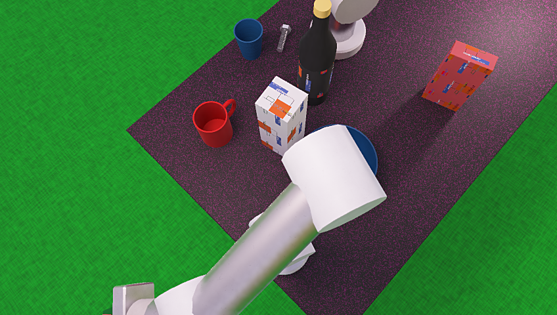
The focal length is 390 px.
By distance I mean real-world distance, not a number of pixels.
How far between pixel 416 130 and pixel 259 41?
425mm

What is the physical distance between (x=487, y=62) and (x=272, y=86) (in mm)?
426

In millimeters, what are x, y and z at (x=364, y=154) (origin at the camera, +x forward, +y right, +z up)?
(854, 190, 7)

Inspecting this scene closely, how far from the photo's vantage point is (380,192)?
424 mm

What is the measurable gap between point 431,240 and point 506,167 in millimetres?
498

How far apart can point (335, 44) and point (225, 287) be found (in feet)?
1.658

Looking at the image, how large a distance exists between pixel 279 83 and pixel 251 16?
147.9 cm

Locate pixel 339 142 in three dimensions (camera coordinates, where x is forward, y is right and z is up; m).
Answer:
(0.432, 0.068, 0.017)

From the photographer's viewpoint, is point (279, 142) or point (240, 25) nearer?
point (279, 142)

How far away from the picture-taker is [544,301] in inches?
60.92

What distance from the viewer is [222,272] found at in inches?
19.05

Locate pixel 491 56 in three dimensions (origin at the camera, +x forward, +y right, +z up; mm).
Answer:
(761, 420, 199)

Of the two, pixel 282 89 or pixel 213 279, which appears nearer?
pixel 213 279

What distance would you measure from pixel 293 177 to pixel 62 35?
2082mm

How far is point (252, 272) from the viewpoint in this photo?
46.7 cm

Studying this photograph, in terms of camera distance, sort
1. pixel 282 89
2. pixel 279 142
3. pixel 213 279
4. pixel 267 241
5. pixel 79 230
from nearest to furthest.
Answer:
pixel 267 241 < pixel 213 279 < pixel 282 89 < pixel 279 142 < pixel 79 230

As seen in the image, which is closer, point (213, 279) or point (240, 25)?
point (213, 279)

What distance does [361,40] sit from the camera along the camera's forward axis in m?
0.951

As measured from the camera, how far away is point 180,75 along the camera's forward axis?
76.58 inches

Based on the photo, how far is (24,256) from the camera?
1656 mm

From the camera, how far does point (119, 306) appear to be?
1.889 feet

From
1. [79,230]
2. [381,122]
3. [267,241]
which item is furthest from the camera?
[79,230]

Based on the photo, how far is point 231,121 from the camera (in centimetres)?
92.1
